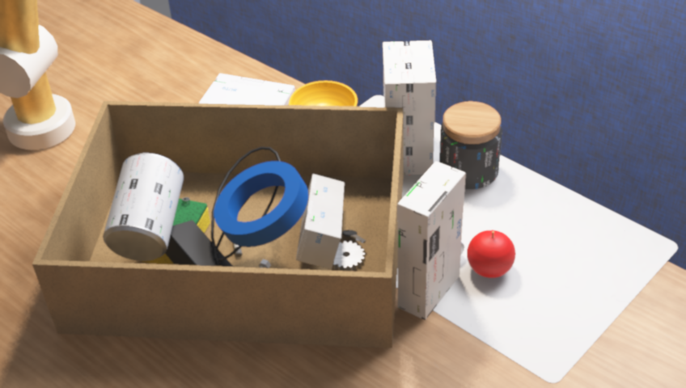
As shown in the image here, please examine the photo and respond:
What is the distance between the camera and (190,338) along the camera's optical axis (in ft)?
3.816

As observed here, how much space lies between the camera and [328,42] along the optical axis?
1.975 metres

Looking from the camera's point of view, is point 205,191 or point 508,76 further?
point 508,76

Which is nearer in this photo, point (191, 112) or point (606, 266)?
point (606, 266)

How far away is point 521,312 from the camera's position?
1175 mm

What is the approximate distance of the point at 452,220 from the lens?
1126 mm

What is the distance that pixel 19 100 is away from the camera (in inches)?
55.16

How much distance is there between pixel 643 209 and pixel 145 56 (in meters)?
0.865

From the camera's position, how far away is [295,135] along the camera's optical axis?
132.0 cm

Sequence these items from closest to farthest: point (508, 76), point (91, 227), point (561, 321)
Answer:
point (561, 321)
point (91, 227)
point (508, 76)

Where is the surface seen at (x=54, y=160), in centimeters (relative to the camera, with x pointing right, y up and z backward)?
(-41.5, 4.8, -142.0)

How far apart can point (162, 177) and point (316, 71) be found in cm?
94.0

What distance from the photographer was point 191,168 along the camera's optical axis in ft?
4.518

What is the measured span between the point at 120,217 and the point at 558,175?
0.895 meters

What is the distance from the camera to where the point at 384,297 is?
108.4cm

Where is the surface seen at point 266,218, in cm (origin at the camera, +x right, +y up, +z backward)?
(-8.8, -2.8, -113.4)

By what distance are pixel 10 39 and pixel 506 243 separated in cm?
71.0
